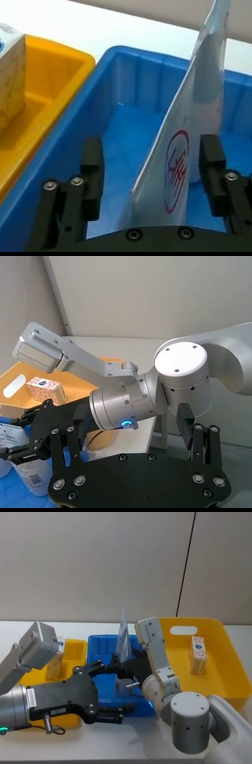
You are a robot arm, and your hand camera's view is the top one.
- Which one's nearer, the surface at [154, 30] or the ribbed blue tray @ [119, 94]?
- The ribbed blue tray @ [119, 94].
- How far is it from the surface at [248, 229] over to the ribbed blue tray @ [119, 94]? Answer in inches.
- Approx. 10 inches.
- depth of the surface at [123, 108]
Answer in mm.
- Approx. 376 millimeters.
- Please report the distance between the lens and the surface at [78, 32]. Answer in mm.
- Approx. 480 millimeters.
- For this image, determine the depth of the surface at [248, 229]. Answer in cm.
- Approx. 14 centimeters.
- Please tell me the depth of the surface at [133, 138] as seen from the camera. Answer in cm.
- Approx. 35 centimeters.
